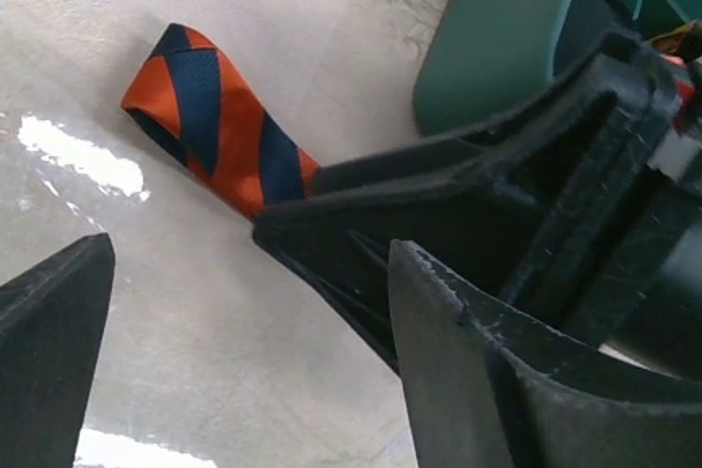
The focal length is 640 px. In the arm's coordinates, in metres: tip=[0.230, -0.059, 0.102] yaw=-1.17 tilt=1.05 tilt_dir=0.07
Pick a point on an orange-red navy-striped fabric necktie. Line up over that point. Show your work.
Orange-red navy-striped fabric necktie: pixel (187, 98)
Where the gripper would land: (128, 246)
Error right in the picture: about 0.009 m
Error up in the picture: about 0.050 m
Picture right, in the arm's axes = (cos(yaw), sin(yaw)) = (cos(-1.17), sin(-1.17)) = (0.390, -0.921)
Picture up, in the arm's axes = (-sin(yaw), cos(yaw)) = (0.921, 0.390)
Move = error right * picture right + error up * picture up = 0.009 * (0.390, -0.921) + 0.050 * (0.921, 0.390) = (0.050, 0.011) m
Target = tip + move = (0.230, -0.059) + (0.050, 0.011) = (0.280, -0.048) m
Distance to move = sqrt(0.050^2 + 0.011^2) = 0.051 m
Already lined up (within 0.02 m)? 0.051 >= 0.02, so no
